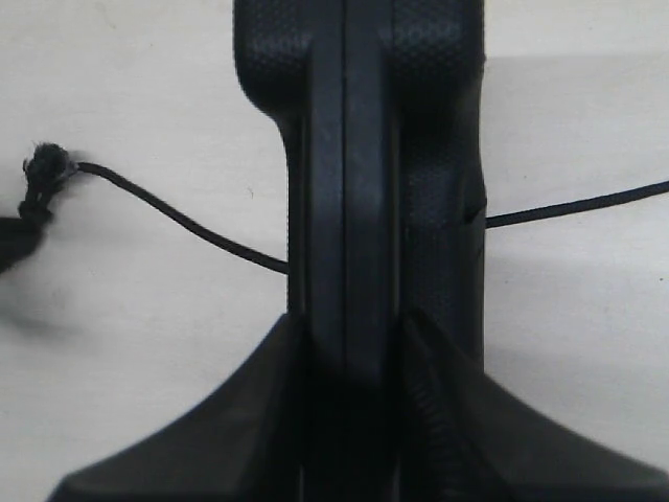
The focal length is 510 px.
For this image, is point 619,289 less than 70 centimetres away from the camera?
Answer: Yep.
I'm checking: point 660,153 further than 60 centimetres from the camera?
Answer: Nope.
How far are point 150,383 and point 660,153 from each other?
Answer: About 35.3 centimetres.
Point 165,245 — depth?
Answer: About 36.9 centimetres.
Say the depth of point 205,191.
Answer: About 36.3 centimetres.
